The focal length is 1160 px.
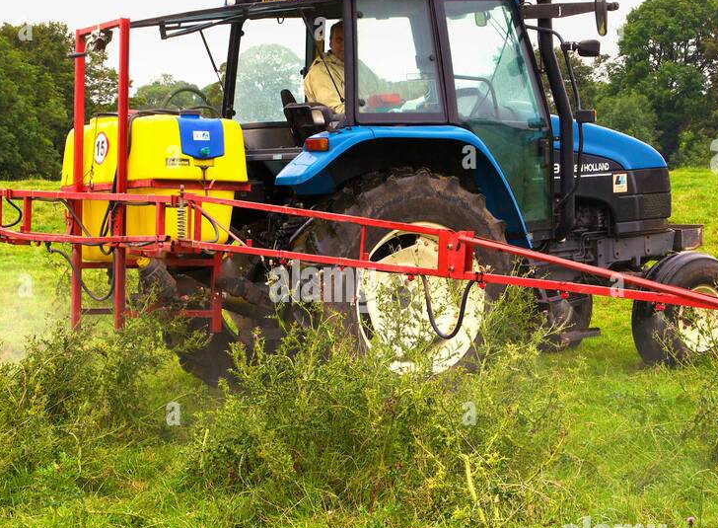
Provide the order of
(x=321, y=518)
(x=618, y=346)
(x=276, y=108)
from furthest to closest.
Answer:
(x=618, y=346), (x=276, y=108), (x=321, y=518)

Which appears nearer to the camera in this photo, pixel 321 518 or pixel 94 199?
pixel 321 518

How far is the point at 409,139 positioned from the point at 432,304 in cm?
104

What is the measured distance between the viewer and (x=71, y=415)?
6171 mm

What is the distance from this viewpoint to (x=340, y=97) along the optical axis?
746 cm

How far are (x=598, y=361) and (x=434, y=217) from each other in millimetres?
2694

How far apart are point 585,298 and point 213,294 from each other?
4073 mm

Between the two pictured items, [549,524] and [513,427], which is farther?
[513,427]

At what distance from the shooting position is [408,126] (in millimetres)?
7331

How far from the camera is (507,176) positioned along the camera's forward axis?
26.9 ft

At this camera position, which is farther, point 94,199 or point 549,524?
point 94,199

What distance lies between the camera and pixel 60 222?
1656 centimetres

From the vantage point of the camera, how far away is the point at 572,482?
17.1 ft

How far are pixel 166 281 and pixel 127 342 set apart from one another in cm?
79

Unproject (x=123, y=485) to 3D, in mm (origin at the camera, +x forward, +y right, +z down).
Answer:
(5515, -1135, 1065)

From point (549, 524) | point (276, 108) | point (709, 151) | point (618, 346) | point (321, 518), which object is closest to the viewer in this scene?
point (549, 524)

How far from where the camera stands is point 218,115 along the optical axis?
868cm

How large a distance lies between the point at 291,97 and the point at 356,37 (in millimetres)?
924

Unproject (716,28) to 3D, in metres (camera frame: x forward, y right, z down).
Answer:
(64.61, 19.42, -12.77)

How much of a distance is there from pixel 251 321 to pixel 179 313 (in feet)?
2.65

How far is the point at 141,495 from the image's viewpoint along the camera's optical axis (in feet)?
17.4

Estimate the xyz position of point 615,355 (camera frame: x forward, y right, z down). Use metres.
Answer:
(9.44, 2.08, 0.75)

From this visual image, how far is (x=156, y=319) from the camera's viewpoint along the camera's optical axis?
6.48 meters
